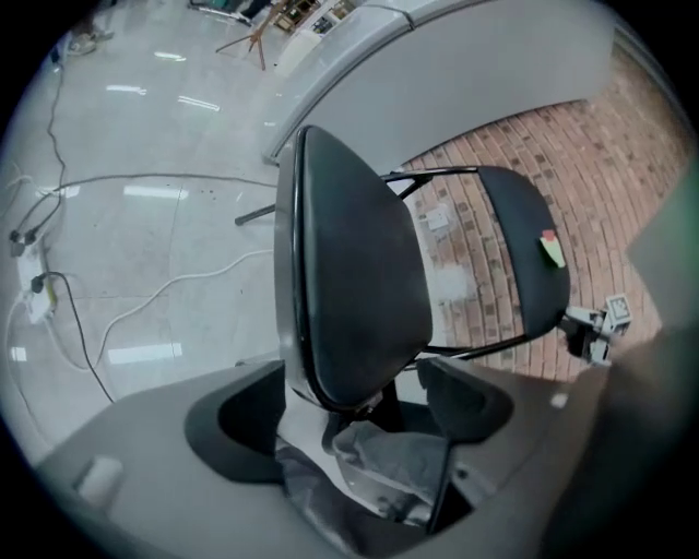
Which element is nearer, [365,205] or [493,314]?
[365,205]

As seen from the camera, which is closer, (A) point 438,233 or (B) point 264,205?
(B) point 264,205

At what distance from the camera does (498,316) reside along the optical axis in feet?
1.686

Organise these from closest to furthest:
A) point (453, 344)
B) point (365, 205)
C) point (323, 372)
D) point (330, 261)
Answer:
point (323, 372)
point (330, 261)
point (365, 205)
point (453, 344)

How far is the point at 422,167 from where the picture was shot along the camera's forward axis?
0.691 meters

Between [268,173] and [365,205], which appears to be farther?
[268,173]

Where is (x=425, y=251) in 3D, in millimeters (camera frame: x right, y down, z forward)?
(324, -128, 712)

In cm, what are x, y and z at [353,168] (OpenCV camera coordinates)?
(-0.1, -17.7, 23.4)

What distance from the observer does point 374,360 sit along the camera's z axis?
0.600 ft

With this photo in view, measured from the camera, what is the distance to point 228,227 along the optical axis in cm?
42.7

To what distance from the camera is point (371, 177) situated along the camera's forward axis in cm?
28.2

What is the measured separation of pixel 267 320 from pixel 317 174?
44.9cm

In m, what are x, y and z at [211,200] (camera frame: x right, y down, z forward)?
(-0.445, -0.248, 0.391)

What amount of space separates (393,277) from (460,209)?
1.957ft

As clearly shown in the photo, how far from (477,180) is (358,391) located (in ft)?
2.751

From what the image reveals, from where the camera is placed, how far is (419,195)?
2.342 ft

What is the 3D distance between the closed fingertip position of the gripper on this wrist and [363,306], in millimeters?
80

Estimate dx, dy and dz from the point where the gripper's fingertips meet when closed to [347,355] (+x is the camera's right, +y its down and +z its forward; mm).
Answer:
(-14, 21, 44)

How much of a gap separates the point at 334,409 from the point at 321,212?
0.194m

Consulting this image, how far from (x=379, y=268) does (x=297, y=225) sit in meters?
0.127

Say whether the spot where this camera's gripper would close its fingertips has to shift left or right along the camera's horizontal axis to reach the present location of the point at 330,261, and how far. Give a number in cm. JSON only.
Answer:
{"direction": "left", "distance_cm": 3.1}

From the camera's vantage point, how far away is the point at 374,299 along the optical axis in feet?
0.672

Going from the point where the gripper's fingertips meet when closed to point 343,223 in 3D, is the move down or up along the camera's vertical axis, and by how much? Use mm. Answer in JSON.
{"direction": "up", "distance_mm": 119}

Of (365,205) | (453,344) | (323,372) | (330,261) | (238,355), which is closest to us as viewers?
(323,372)

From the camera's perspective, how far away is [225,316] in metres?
0.381

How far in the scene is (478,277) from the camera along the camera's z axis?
56.7 cm

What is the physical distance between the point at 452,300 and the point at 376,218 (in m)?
0.573
